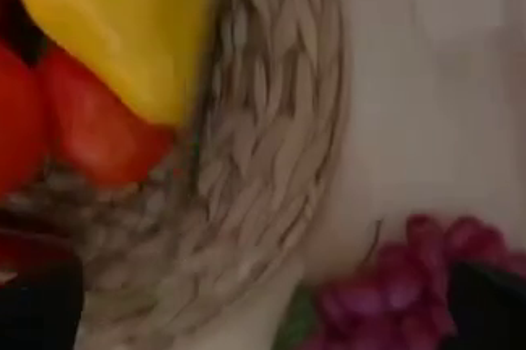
The off-center distance of the grapes at pixel x=395, y=300 from the gripper centerline is 7 centimeters right.
The approach depth from the fingertips to the grapes at pixel x=395, y=300 is about 12 centimeters.
